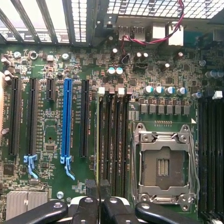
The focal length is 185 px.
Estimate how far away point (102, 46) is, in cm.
22.7
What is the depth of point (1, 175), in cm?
21.5
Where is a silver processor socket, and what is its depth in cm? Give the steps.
Pixel: (163, 163)
Endpoints: (164, 203), (166, 132)
Size in pixels = √((166 - 164)² + (203 - 132)²) = 71 px
Actual size ≈ 8.4 cm
Depth = focal length × actual size / size in pixels = 185 × 8.4 / 71 = 21.9 cm
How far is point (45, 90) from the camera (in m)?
0.222
